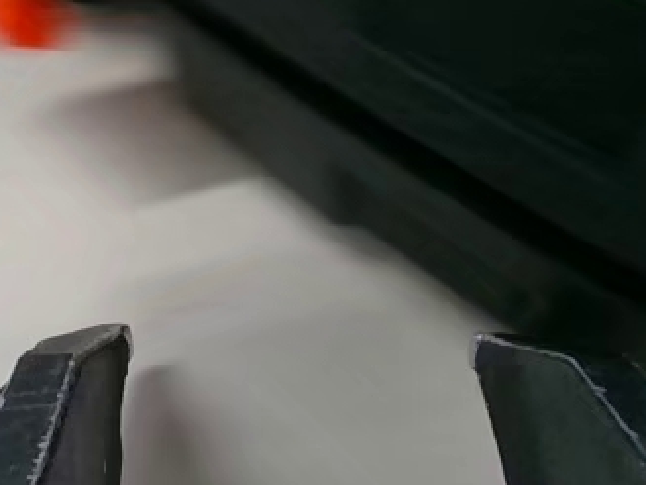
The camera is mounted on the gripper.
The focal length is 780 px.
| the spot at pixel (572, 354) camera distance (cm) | 8.4 |
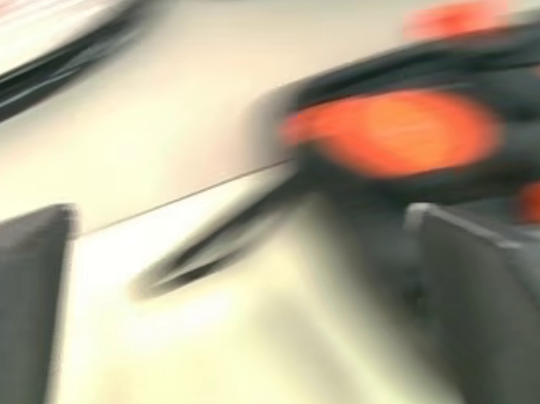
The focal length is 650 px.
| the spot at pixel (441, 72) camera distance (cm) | 26.5 |
